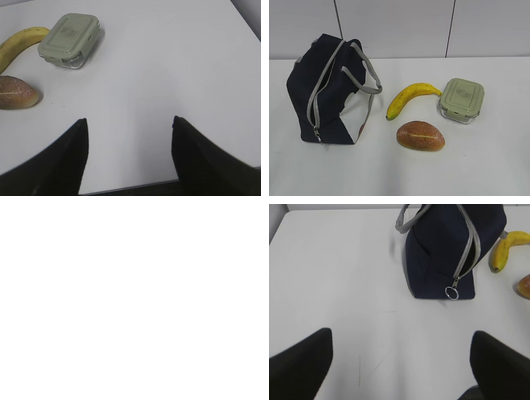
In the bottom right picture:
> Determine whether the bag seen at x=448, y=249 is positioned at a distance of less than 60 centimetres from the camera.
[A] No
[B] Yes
B
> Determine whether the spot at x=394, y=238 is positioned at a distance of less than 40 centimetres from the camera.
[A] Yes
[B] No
B
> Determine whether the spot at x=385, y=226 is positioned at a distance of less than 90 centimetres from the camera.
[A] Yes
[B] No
A
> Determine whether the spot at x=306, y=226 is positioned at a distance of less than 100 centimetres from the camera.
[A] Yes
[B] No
A
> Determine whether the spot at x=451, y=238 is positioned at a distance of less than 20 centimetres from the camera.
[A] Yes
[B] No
B
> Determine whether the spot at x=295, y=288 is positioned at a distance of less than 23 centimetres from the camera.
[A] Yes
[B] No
B
